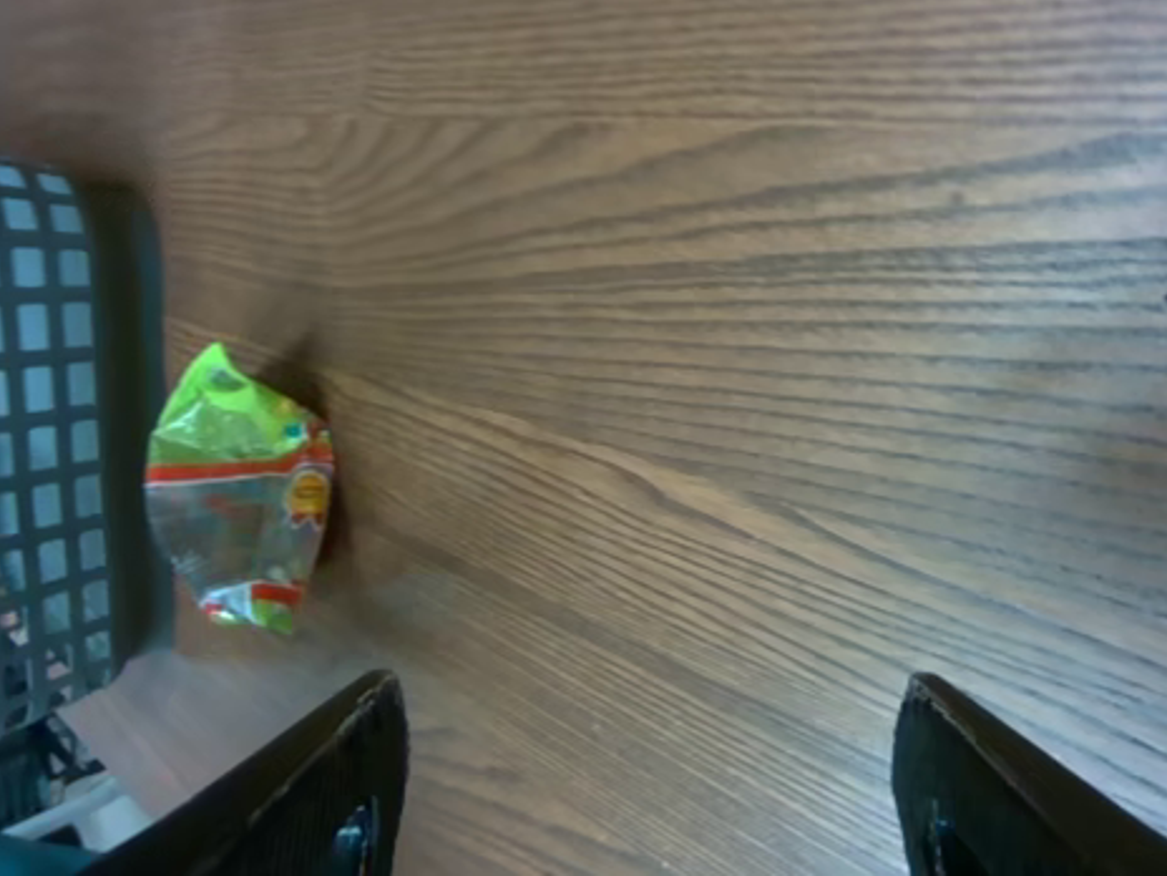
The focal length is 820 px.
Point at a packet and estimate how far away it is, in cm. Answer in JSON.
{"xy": [237, 456], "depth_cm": 41.0}
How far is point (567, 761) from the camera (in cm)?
35.2
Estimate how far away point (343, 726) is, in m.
0.078
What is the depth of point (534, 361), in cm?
33.1
